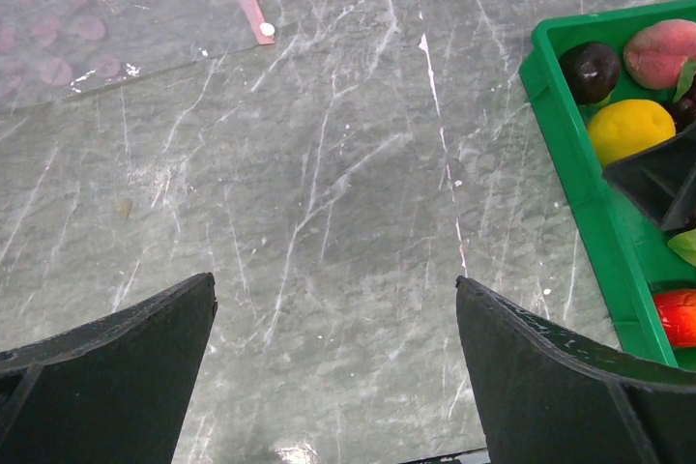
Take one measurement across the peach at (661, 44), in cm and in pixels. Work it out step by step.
True size ≈ 5.7 cm
Edges: (646, 28), (682, 67)
Size in the image = √((682 − 646)² + (67 − 28)²) = 53 px
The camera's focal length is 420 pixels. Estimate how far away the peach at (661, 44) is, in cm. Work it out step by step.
Distance = focal length × true size ÷ size in the image = 420 × 5.7 ÷ 53 = 45.2 cm
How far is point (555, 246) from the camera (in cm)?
43.5
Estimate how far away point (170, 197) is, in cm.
38.5
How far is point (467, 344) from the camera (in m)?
0.135
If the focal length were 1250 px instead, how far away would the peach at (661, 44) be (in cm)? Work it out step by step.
Distance = focal length × true size ÷ size in the image = 1250 × 5.7 ÷ 53 = 134.4 cm
